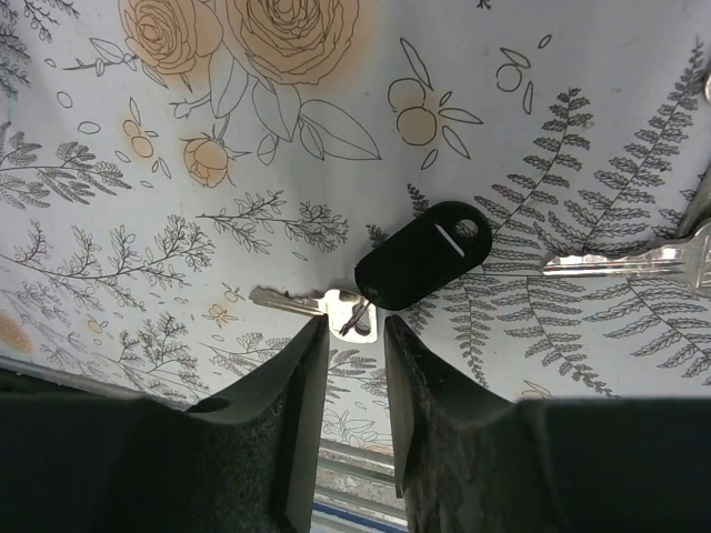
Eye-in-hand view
The camera sees the spot at column 90, row 146 at a depth of 15.8 cm.
As for the spot at column 633, row 473 and the spot at column 434, row 233, the farther away is the spot at column 434, row 233.
The scene depth at the spot at column 512, row 466 is 3.9 cm.
